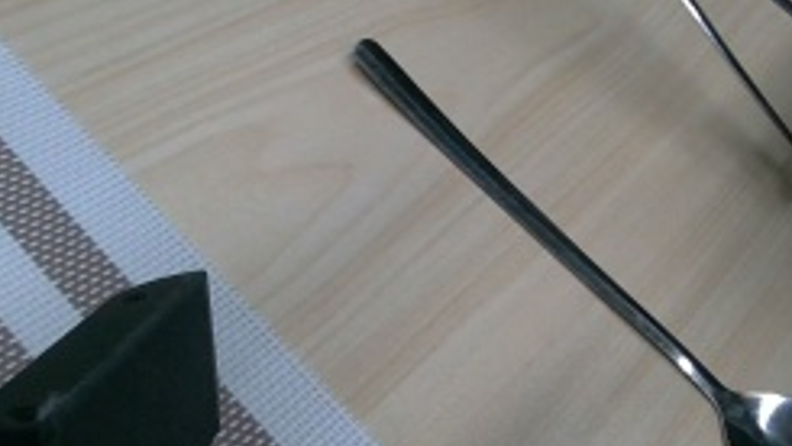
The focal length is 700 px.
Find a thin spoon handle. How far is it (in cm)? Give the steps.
Location: (376, 59)
Endpoints: (357, 46), (717, 399)
Size in pixels = sqrt((717 - 357)^2 + (399 - 46)^2) = 504 px
Real size ≈ 13.2 cm
Depth = focal length * real size / size in pixels = 700 * 13.2 / 504 = 18.3 cm
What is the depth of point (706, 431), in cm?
17.0
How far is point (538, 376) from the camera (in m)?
0.163
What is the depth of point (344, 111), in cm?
18.6
